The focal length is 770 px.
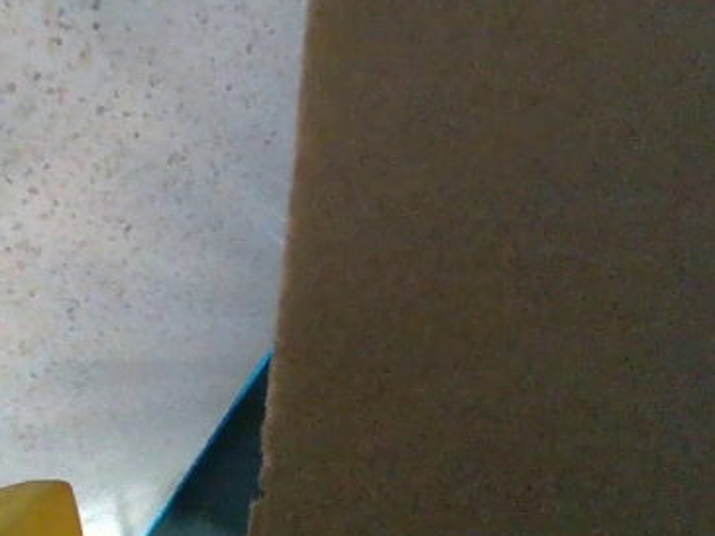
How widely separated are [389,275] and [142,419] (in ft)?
1.411

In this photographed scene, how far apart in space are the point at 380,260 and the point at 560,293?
0.015m

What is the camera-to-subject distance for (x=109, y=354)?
354 mm

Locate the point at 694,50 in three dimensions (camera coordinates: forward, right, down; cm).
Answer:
(6.3, 2.8, -1.8)

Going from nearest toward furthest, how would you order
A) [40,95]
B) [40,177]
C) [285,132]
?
[40,95]
[40,177]
[285,132]

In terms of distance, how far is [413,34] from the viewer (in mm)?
64

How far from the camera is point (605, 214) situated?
0.062m

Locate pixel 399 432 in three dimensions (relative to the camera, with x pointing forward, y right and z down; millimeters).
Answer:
(59, 3, 13)

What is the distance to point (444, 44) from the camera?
0.208ft

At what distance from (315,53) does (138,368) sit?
362mm

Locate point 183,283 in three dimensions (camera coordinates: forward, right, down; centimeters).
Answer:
(38.7, -8.8, 0.8)

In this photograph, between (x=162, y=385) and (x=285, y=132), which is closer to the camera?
(x=285, y=132)

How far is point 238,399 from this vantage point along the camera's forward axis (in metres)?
0.693

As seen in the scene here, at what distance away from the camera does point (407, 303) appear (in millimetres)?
61

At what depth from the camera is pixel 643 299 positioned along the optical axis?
0.061 metres

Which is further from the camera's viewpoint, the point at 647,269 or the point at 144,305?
the point at 144,305

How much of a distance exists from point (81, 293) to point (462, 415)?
10.14 inches

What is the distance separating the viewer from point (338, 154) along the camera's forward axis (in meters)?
0.062

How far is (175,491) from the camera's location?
690mm

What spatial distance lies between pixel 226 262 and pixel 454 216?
14.74 inches

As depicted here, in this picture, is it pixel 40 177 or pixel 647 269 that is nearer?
pixel 647 269

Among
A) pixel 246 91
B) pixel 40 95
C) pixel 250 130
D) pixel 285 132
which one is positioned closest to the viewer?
pixel 40 95

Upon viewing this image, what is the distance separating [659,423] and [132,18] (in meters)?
0.200
